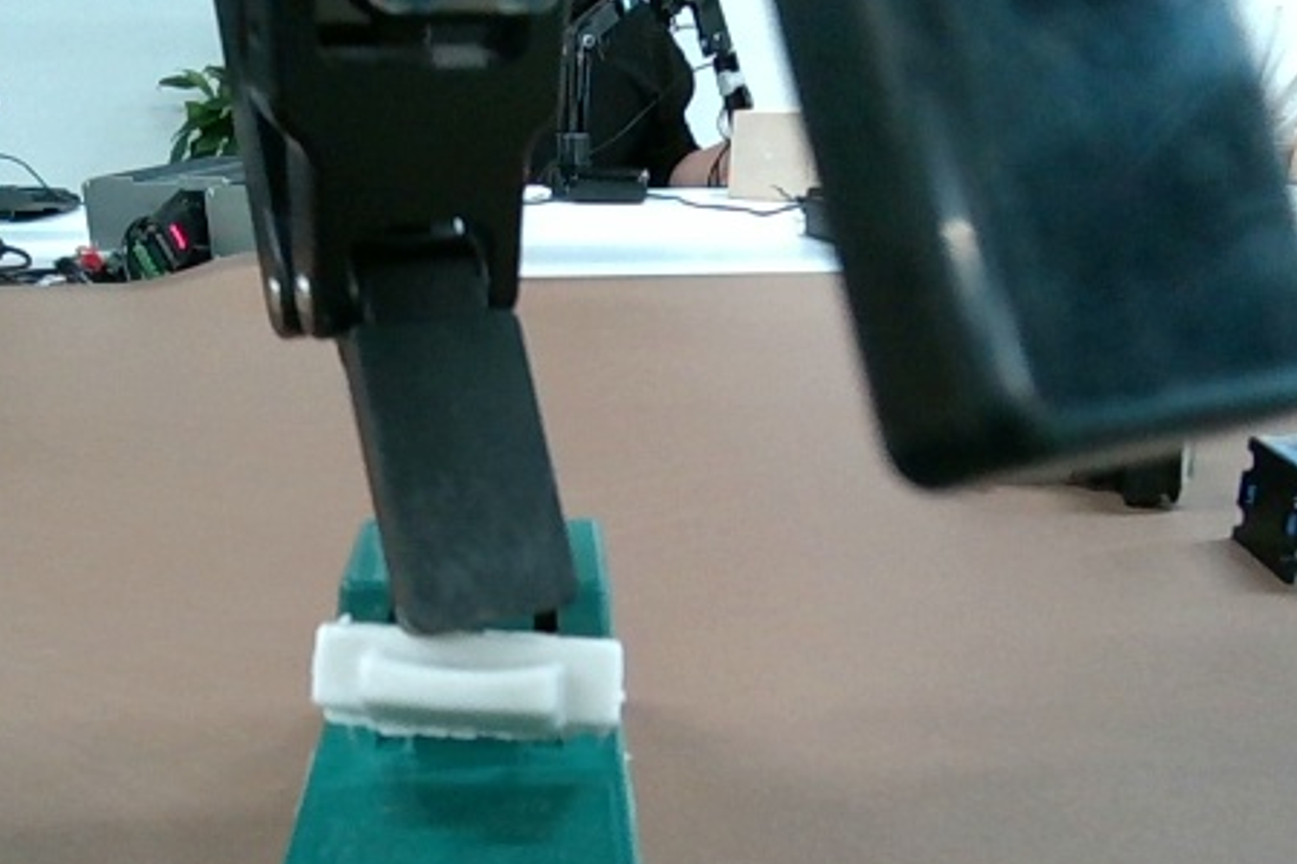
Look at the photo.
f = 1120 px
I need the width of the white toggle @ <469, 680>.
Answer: 0.5 inches
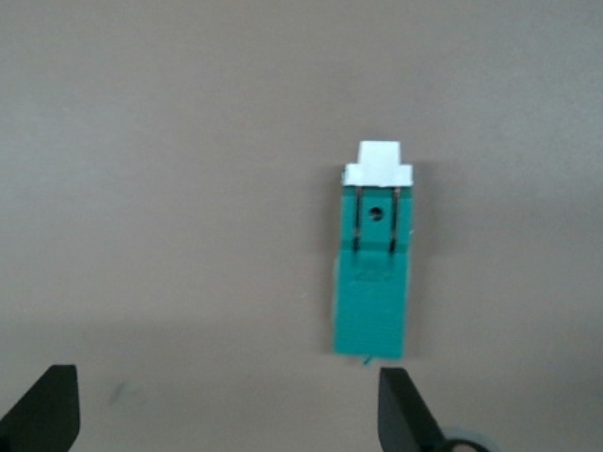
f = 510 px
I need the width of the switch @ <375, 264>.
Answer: 1.7 inches
